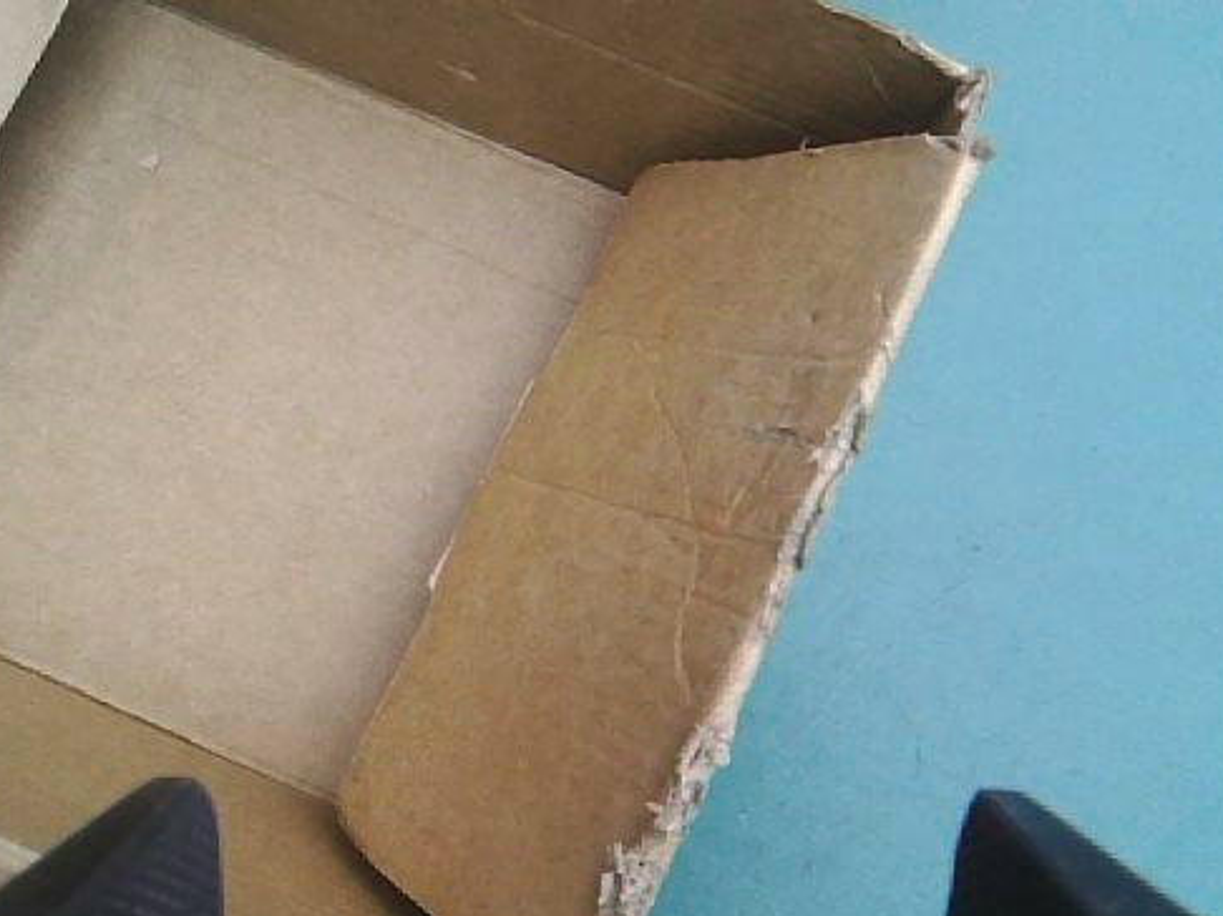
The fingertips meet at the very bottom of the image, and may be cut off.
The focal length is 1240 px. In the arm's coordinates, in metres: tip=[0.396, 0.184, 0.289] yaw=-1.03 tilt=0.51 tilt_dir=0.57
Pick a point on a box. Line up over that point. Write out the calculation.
Box: at (353, 441)
Spot straight below the gripper: (586, 787)
Error right in the image ≈ -0.060 m
Error up in the image ≈ 0.085 m
Image right, in the arm's axes = (cos(yaw), sin(yaw)) = (cos(-1.03), sin(-1.03)) = (0.515, -0.857)
Image up, in the arm's axes = (-sin(yaw), cos(yaw)) = (0.857, 0.515)
Move = error right × image right + error up × image up = -0.060 × (0.515, -0.857) + 0.085 × (0.857, 0.515) = (0.042, 0.095) m
Target = tip + move = (0.396, 0.184) + (0.042, 0.095) = (0.438, 0.279) m
Distance to move = √(0.042² + 0.095²) = 0.104 m
Lined up before the move (within 0.02 m)? 0.104 ≥ 0.02, so no
